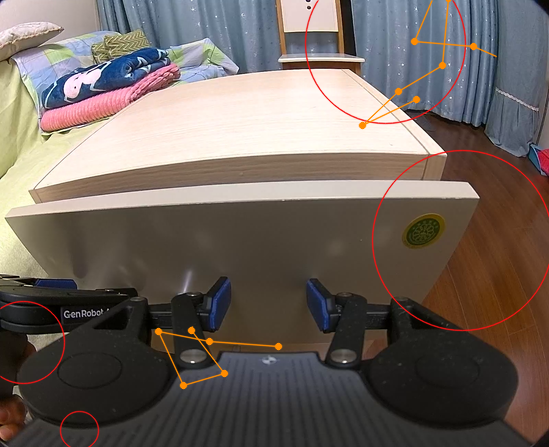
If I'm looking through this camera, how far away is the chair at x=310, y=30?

1.087 metres

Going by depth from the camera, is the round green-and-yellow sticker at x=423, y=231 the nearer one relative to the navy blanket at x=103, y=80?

Yep

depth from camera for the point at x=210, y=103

0.280 metres

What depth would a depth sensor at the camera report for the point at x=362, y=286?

0.146 metres

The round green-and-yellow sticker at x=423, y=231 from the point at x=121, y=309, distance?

0.141 metres

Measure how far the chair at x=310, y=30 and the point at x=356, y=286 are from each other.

1.449 metres

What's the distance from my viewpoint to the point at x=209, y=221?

0.120 metres

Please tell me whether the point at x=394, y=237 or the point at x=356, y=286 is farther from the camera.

The point at x=356, y=286

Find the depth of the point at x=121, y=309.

0.079 metres

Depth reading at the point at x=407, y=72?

1.133 metres

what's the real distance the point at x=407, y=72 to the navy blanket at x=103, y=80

1.484 metres

